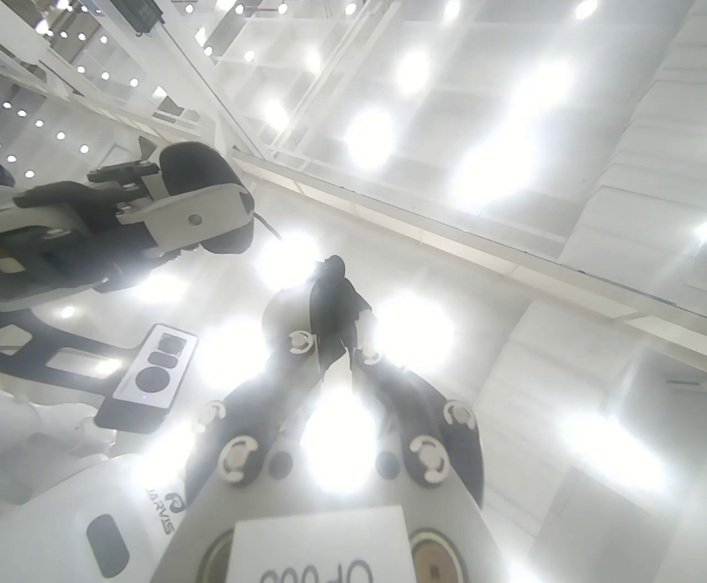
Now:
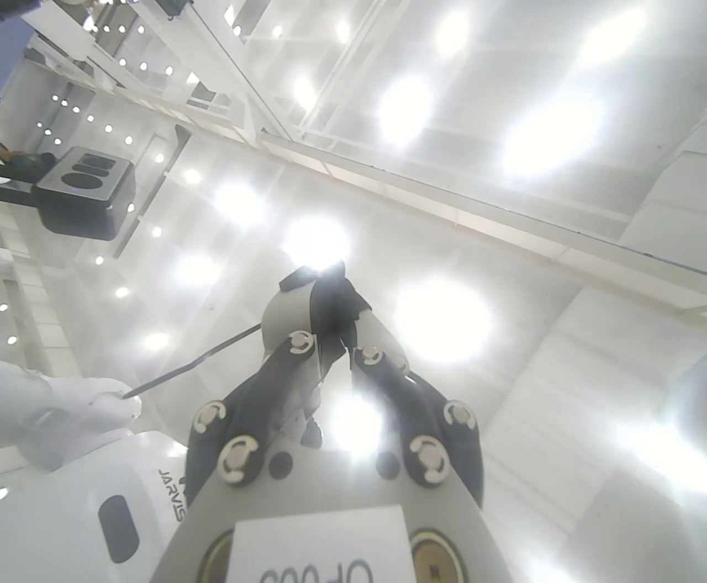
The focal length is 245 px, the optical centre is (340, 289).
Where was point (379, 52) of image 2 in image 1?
[347, 84]
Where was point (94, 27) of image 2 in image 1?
[48, 32]
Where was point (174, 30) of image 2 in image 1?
[142, 46]
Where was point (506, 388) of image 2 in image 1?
[472, 395]
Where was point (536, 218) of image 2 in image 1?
[489, 238]
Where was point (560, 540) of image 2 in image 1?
[526, 541]
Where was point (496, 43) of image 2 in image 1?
[449, 86]
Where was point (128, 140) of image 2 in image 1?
[83, 149]
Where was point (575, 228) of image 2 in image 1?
[521, 247]
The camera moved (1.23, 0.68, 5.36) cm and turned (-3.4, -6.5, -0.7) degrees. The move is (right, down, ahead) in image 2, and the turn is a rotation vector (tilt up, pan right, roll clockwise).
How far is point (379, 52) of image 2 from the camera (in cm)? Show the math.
Same point in image 1: (347, 84)
Lens distortion: small
Without the rotation = (347, 84) rotated by (3.4, 6.5, 0.7) degrees = (379, 56)
Parallax in y = 56 - 52 = 4 px, too small to triangulate
Estimated depth: about 401.3 cm
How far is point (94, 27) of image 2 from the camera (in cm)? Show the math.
Same point in image 1: (48, 32)
Lens distortion: small
Without the rotation = (48, 32) rotated by (3.4, 6.5, 0.7) degrees = (95, 30)
Parallax in y = 30 - 27 = 3 px, too small to triangulate
Estimated depth: about 421.0 cm
